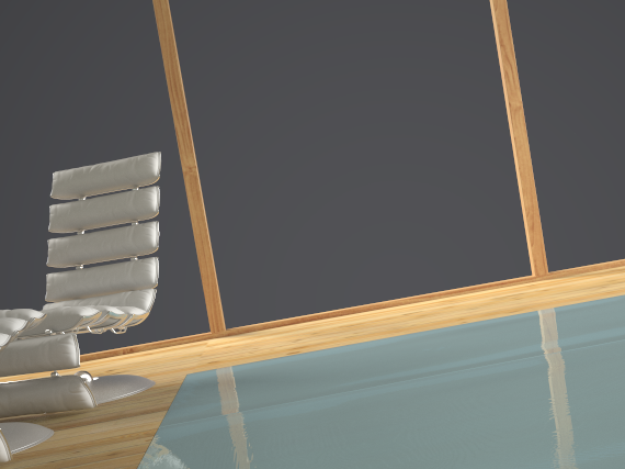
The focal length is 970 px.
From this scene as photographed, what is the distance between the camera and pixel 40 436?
326 cm

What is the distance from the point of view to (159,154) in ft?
14.3

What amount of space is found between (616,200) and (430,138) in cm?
117

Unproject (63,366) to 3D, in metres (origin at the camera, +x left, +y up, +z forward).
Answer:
(0.90, -0.48, 3.62)

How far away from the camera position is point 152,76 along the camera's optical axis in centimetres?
546

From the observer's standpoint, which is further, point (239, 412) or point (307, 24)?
point (307, 24)

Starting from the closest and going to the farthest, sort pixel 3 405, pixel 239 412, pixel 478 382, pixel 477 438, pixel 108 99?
pixel 477 438 < pixel 478 382 < pixel 239 412 < pixel 3 405 < pixel 108 99

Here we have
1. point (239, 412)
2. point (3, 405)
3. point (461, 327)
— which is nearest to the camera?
point (239, 412)

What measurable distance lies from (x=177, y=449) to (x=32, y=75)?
3.26 meters

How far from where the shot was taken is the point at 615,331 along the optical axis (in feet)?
11.1

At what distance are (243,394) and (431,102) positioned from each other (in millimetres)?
2634

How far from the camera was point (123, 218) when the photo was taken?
433 centimetres

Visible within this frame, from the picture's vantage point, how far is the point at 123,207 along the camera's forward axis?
429 centimetres

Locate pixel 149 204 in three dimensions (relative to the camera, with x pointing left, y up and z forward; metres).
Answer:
(0.69, 0.13, 4.26)

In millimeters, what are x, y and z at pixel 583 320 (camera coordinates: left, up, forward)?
(-1076, -339, 3774)

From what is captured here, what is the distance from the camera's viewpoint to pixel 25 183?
17.8ft

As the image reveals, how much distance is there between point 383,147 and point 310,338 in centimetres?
135

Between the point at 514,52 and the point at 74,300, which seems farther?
the point at 514,52

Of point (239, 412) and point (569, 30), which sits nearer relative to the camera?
point (239, 412)

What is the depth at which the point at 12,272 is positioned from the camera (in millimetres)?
5437

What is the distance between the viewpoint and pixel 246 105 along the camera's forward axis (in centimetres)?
548

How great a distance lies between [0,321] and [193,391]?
817mm

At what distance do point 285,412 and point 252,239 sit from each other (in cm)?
257
